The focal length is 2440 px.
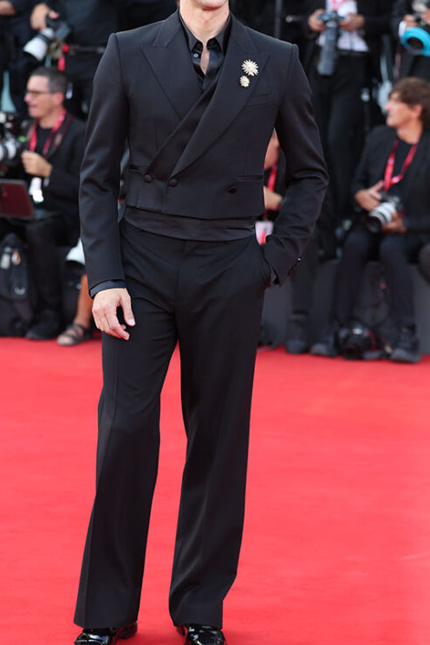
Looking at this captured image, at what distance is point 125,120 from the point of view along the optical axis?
4910mm

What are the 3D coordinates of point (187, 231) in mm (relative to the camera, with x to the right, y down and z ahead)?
(-54, -183, 4876)

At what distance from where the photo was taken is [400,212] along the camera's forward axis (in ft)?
40.5

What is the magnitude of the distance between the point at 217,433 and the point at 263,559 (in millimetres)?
1256

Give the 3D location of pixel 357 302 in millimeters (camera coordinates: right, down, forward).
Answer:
(724, -103, 12416)

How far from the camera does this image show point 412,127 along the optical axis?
41.1 ft

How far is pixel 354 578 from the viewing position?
19.8 ft

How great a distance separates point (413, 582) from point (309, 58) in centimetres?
738

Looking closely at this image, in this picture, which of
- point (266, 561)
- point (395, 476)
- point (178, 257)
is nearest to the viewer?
point (178, 257)

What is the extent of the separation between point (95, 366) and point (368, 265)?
1737 mm

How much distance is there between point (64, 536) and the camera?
6558mm

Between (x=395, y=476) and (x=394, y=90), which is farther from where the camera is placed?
(x=394, y=90)

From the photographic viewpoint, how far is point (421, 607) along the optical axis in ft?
18.7

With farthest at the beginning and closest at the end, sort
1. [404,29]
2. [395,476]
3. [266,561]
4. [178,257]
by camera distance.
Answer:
1. [404,29]
2. [395,476]
3. [266,561]
4. [178,257]

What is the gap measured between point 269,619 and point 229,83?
52.4 inches

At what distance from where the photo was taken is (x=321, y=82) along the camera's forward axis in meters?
13.0

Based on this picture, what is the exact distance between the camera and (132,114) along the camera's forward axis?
15.9ft

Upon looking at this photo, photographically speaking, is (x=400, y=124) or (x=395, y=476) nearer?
(x=395, y=476)

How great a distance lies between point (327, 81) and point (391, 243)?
1.19 metres

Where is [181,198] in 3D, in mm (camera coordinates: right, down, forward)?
(-66, -245, 4848)

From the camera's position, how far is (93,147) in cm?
491

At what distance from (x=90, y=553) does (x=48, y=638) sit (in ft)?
1.01

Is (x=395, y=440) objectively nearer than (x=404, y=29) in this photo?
Yes
